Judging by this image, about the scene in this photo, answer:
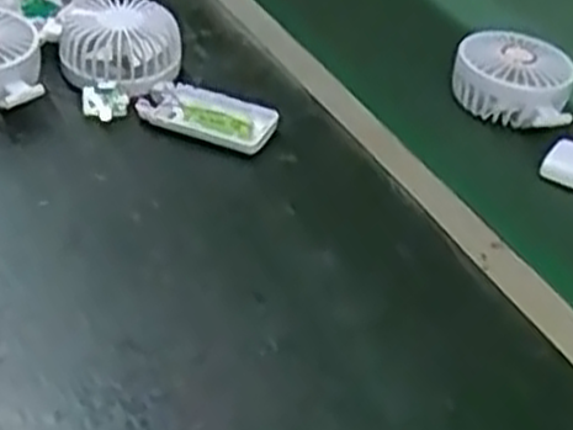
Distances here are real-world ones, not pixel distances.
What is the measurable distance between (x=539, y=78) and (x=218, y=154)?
0.25 metres

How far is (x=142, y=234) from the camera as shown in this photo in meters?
0.58

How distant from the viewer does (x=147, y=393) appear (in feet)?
1.61

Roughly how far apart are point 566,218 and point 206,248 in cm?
25.9

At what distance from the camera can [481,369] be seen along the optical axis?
525 millimetres

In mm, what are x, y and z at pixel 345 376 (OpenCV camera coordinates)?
(31, 85, 518)

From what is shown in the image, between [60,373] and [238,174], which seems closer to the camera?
[60,373]

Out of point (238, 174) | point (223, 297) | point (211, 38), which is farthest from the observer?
point (211, 38)

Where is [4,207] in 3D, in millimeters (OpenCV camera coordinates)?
(-172, -4, 588)

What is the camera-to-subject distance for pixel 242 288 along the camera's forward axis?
0.56 m

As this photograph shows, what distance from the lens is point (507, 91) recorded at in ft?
2.39

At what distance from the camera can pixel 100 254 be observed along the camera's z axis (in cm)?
56.2

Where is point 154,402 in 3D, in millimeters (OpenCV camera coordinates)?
(-66, 94, 488)

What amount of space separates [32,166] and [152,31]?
0.14 meters

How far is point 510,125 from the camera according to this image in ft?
2.40

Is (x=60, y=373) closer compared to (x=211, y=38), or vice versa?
(x=60, y=373)

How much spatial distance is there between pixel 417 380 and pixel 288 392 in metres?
0.07

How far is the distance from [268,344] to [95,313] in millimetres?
95

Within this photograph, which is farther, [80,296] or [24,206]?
[24,206]

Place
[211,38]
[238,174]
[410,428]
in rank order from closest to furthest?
[410,428] → [238,174] → [211,38]

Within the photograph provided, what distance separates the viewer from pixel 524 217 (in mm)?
692

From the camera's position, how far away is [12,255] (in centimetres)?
55.3

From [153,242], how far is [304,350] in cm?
11.6
